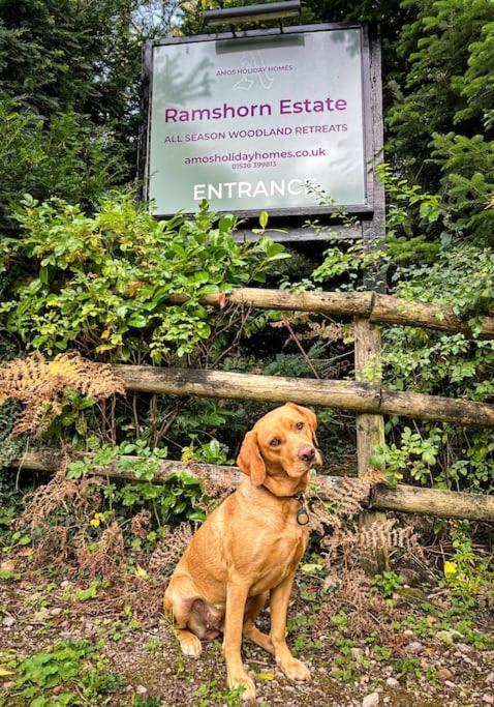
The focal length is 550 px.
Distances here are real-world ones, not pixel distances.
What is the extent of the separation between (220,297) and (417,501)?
1850 mm

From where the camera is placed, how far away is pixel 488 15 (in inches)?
163

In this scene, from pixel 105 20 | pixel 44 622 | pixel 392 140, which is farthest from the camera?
pixel 105 20

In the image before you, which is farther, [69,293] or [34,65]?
[34,65]

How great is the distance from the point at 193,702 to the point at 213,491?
133 centimetres

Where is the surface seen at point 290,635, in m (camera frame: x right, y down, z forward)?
(0.24, 1.51, 2.97)

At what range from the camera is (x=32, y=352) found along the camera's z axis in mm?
3920

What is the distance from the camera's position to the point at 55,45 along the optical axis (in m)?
6.08

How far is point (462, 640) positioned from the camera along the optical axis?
9.73 ft

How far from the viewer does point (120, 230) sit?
384cm

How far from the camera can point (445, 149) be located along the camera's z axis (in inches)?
157

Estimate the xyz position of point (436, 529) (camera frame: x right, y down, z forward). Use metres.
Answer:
(1.28, 1.18, 3.72)

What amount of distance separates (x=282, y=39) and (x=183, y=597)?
561 centimetres

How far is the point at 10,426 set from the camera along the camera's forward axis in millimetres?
4016

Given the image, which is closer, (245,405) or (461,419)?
(461,419)

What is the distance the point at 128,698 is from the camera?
2439 millimetres

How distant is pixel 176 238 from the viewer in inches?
154

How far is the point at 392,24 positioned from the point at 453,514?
548cm

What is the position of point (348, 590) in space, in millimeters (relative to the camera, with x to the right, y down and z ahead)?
(591, 1374, 3203)

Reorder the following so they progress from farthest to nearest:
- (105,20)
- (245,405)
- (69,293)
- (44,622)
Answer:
(105,20) > (245,405) > (69,293) > (44,622)

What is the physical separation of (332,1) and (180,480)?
5614mm

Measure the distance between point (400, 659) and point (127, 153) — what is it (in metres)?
6.59

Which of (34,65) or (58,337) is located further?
(34,65)
